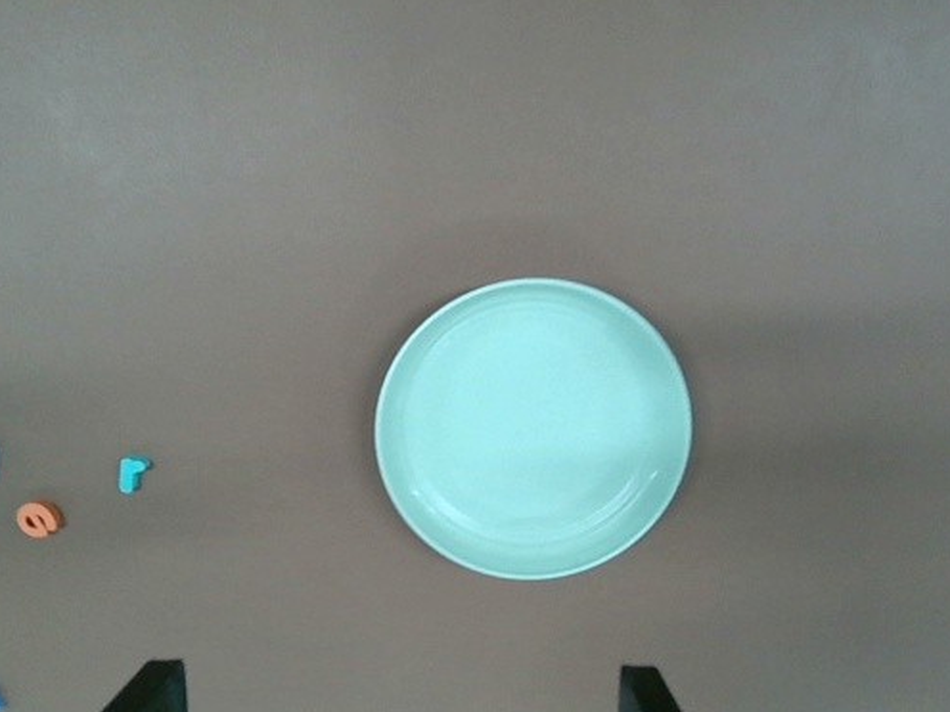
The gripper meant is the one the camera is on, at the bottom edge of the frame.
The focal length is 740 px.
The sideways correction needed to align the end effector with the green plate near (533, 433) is 6 cm to the right.
